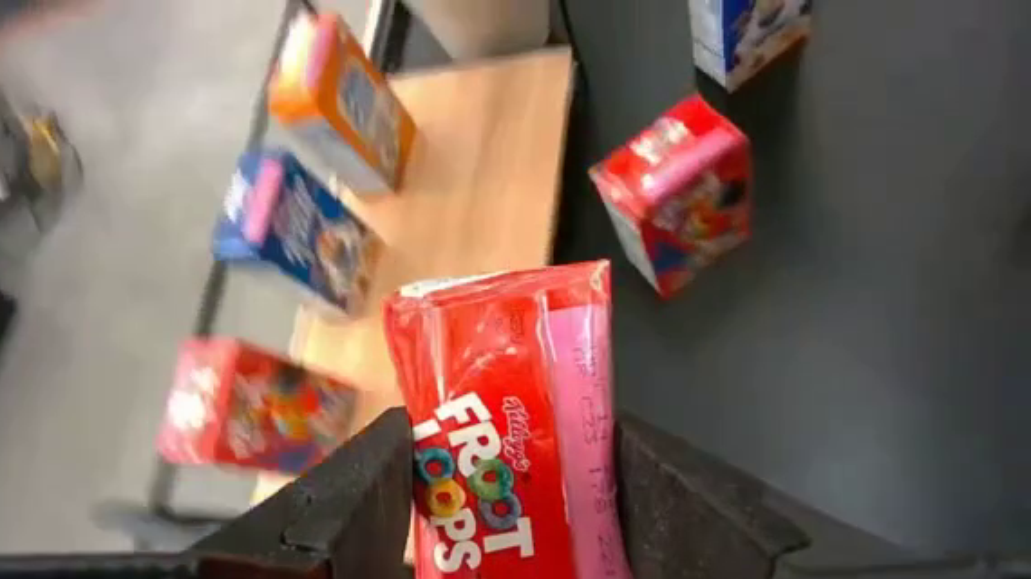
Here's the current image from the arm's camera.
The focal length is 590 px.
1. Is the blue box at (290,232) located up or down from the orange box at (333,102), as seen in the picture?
down
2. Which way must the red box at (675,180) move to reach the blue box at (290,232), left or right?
left
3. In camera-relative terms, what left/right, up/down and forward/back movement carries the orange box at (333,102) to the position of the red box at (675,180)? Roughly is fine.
202 mm to the right, 77 mm down and 92 mm back
